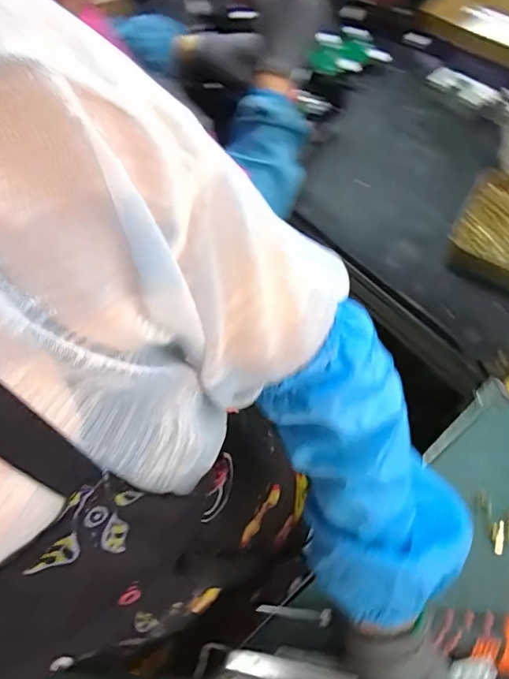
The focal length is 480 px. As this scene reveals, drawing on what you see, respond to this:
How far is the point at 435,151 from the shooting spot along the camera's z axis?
31.94 inches

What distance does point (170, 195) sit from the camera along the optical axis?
0.193 metres

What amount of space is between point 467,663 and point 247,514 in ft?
0.817

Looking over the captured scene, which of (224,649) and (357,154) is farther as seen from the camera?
(357,154)

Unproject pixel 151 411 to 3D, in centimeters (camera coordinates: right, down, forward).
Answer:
(-5.2, 3.7, 24.7)

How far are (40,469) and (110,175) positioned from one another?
118 millimetres

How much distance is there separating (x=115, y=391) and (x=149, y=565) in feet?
0.406

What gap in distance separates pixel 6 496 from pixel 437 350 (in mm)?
602

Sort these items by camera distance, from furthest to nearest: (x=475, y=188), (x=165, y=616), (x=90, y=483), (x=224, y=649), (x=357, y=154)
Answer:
1. (x=357, y=154)
2. (x=475, y=188)
3. (x=224, y=649)
4. (x=165, y=616)
5. (x=90, y=483)

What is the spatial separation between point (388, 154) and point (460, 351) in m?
0.388

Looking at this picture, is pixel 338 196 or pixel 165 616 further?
pixel 338 196

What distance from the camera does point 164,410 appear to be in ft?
0.847

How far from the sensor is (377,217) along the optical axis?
0.755 metres

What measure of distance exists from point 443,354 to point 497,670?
37.2 cm

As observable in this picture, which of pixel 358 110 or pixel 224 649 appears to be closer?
pixel 224 649

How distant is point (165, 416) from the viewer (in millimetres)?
262

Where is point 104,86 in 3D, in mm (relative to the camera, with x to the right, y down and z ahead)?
(-52, -88, 171)

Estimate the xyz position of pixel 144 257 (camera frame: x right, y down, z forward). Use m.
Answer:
(-0.044, -0.033, 0.198)

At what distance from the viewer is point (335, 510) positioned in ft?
1.128

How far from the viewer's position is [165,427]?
260 mm

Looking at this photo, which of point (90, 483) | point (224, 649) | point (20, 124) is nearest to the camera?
point (20, 124)

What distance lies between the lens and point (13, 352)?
17.6cm

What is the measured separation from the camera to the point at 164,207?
0.194 m
